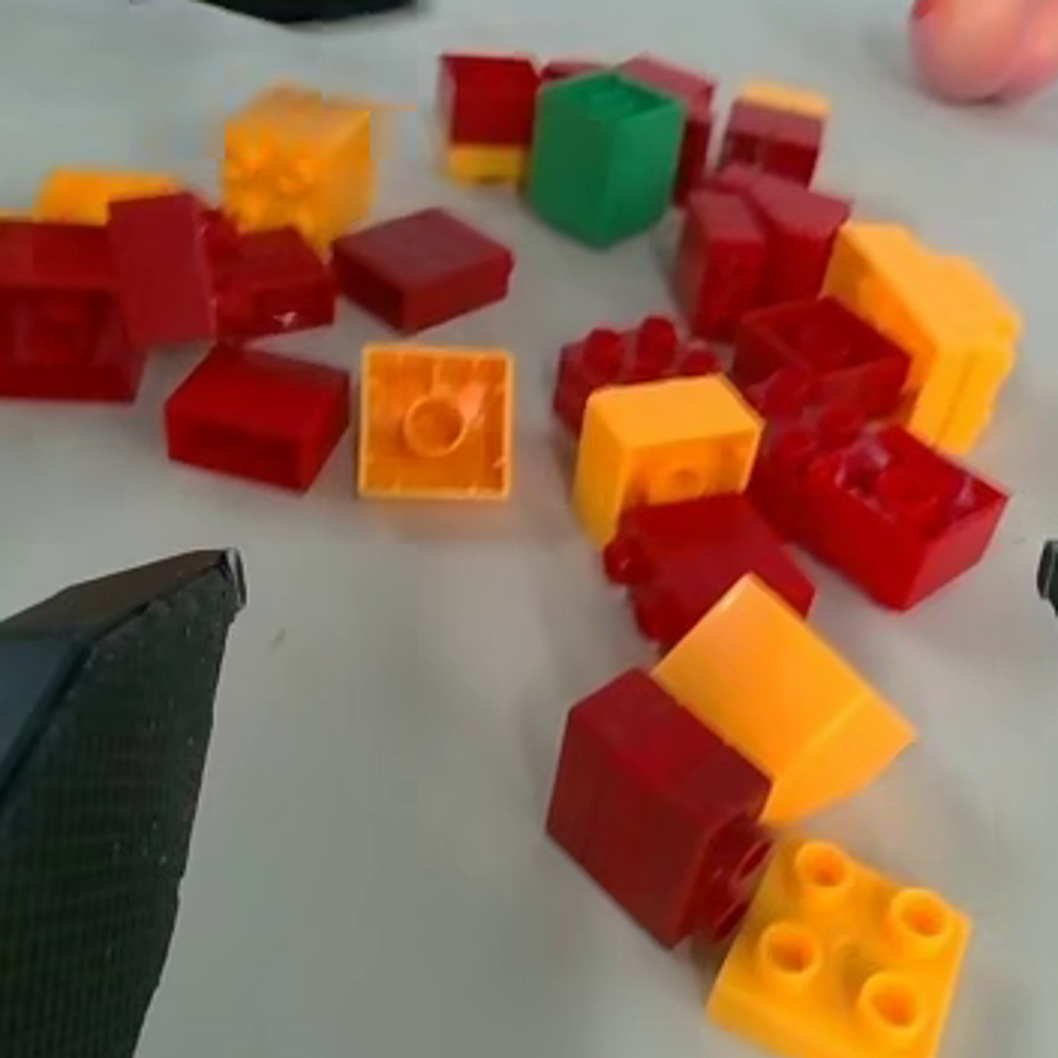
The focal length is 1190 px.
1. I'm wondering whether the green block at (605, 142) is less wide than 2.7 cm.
no
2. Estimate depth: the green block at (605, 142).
0.347 m
